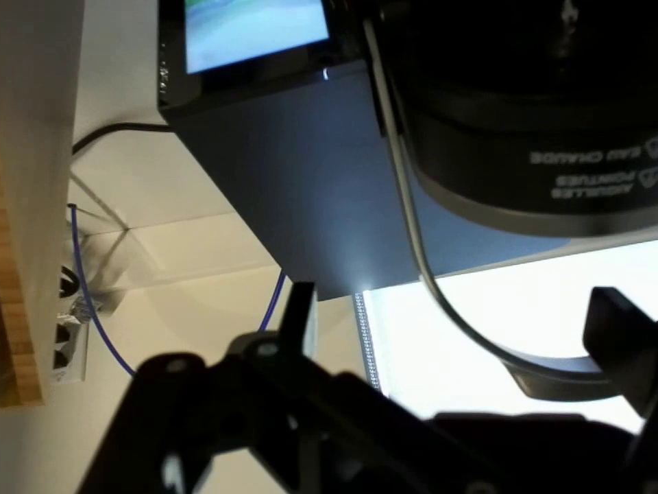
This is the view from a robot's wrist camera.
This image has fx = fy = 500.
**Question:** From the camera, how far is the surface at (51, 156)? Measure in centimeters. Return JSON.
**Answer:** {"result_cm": 23.8}

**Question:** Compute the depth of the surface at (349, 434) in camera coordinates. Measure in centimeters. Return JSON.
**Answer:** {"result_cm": 8.3}

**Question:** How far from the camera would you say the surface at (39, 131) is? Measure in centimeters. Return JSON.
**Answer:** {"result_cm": 21.6}

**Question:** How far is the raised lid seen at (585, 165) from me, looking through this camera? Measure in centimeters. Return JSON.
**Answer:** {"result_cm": 12.2}

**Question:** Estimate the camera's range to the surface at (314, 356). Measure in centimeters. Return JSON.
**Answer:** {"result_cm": 74.2}

